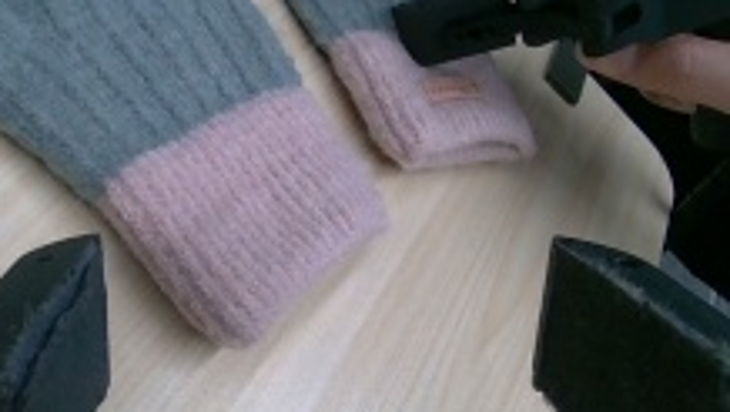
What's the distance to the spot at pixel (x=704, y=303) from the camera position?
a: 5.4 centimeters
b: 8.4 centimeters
b

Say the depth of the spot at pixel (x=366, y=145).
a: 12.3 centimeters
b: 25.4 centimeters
b

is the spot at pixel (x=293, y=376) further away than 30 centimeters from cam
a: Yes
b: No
b

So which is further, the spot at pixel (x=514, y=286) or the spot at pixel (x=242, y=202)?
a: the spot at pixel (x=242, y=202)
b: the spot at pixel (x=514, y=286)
b

